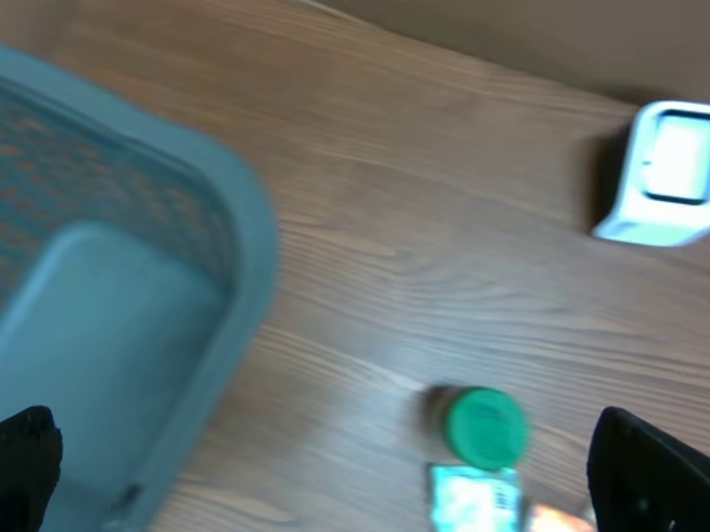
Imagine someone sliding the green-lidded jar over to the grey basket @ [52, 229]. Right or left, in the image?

left

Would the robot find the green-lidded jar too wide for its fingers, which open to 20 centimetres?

No.

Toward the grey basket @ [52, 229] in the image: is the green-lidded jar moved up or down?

up

